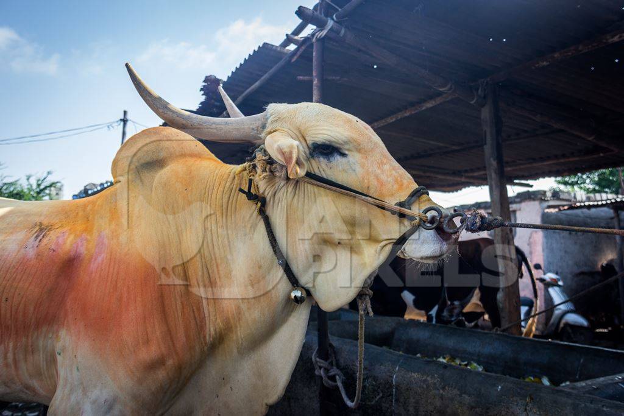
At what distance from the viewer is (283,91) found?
4906 mm

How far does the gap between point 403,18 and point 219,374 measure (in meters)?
3.15

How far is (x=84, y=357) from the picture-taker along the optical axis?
1.57m

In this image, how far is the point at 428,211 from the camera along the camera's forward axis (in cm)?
150

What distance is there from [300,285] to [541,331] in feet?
25.5

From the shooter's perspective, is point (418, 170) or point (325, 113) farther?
point (418, 170)

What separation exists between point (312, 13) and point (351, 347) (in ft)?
8.66

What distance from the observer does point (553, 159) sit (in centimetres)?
739

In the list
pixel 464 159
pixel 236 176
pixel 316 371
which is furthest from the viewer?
pixel 464 159

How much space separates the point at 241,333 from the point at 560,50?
12.4 feet

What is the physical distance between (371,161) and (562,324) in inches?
286

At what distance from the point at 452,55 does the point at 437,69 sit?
0.99ft

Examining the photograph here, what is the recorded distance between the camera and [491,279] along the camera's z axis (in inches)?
273

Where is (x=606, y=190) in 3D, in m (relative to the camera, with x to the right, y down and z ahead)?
(12.22, -0.71, 17.58)

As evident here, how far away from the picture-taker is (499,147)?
463 cm

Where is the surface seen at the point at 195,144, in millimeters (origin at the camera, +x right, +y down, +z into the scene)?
(-582, -321, 2125)

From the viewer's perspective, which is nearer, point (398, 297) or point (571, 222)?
point (398, 297)

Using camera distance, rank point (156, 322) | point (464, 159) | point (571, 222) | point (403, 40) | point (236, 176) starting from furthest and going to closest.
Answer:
point (571, 222), point (464, 159), point (403, 40), point (236, 176), point (156, 322)

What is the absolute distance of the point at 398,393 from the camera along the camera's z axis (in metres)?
2.49

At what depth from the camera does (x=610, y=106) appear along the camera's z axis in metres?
5.06

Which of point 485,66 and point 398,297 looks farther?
point 398,297

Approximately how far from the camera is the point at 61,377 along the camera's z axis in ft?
5.24

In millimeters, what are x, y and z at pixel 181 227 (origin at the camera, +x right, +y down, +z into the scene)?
(-557, 83, 1807)
